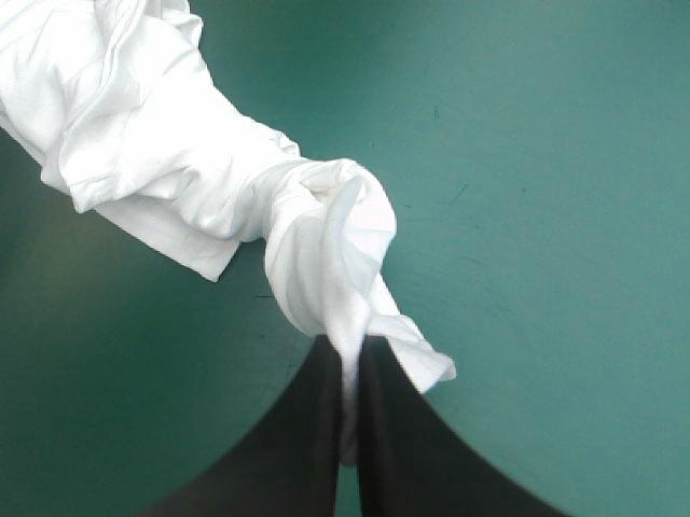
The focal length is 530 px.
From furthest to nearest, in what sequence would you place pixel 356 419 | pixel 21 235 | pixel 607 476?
1. pixel 21 235
2. pixel 607 476
3. pixel 356 419

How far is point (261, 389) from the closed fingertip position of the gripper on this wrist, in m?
0.226

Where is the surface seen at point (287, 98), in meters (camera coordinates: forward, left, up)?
(0.360, 0.039, 0.091)

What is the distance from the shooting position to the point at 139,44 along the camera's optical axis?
0.264 meters

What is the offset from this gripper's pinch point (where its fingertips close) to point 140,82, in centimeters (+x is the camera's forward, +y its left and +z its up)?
(13.6, 10.0, 10.5)

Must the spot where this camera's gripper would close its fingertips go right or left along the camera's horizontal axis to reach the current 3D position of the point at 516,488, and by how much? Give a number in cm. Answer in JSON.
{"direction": "right", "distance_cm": 2.0}

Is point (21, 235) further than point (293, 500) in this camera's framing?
Yes

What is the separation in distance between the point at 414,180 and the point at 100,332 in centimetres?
22.5

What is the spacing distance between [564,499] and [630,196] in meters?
0.184

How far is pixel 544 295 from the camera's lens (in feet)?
1.073

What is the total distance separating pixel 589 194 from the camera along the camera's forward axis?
33.4 cm

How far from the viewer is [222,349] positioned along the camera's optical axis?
0.338 meters

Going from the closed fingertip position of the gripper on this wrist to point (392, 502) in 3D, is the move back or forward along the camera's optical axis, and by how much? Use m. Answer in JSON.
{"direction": "back", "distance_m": 0.061}

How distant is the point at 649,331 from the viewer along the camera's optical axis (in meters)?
0.318

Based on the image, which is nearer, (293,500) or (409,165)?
(293,500)

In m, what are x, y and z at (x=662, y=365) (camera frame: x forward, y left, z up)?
(0.315, -0.186, -0.077)

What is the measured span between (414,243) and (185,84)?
0.164 meters

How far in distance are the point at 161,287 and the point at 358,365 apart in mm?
271

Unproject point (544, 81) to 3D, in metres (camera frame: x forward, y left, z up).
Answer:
(0.348, -0.130, 0.099)

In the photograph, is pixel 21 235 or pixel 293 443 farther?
pixel 21 235

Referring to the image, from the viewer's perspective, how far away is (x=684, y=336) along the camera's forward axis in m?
0.316

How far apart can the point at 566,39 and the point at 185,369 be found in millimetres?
325

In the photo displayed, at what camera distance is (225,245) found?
0.338m

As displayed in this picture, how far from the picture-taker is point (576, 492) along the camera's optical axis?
12.13 inches

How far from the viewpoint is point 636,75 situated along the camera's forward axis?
343 millimetres

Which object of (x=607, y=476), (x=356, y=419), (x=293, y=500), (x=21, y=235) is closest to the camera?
(x=293, y=500)

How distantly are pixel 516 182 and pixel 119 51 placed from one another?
0.238m
